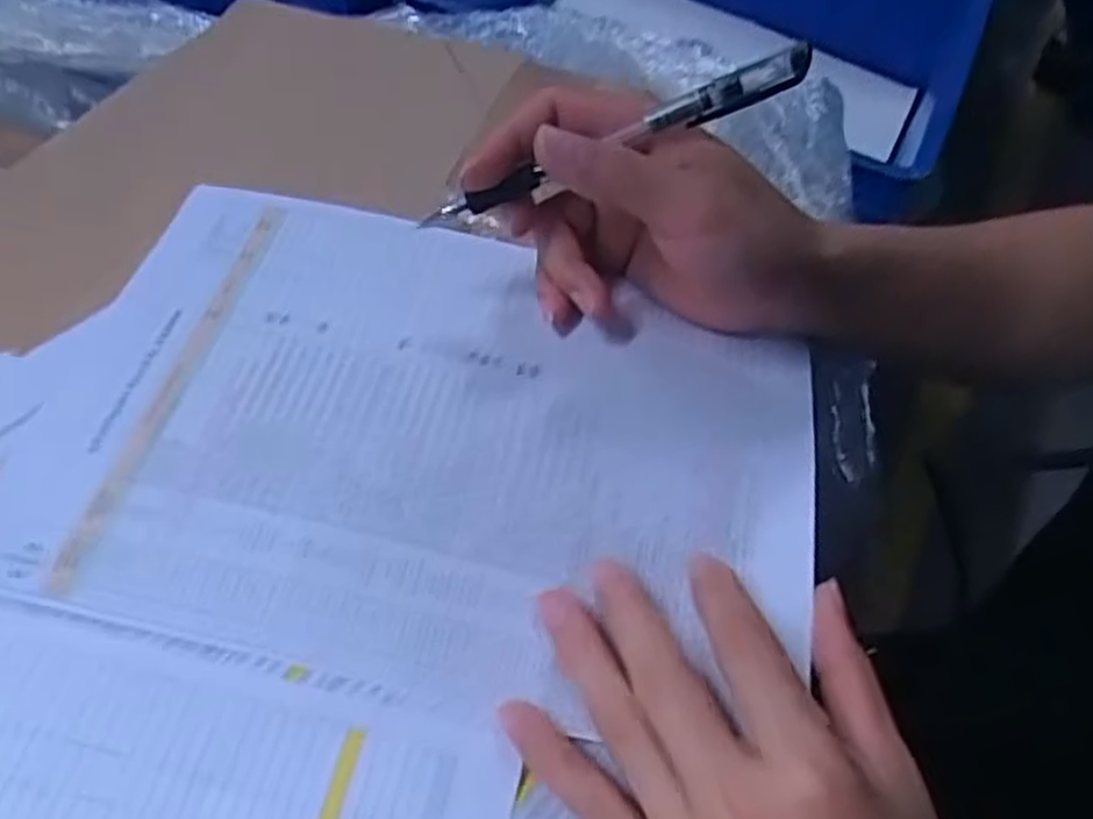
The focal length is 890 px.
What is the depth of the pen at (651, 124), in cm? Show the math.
Edge pixels: (423, 226), (813, 53)
Real size across the view ≈ 16.3 cm
Size in pixels = √((813 - 423)² + (226 - 53)²) = 427 px
Distance = focal length × real size / size in pixels = 890 × 16.3 / 427 = 34.0 cm
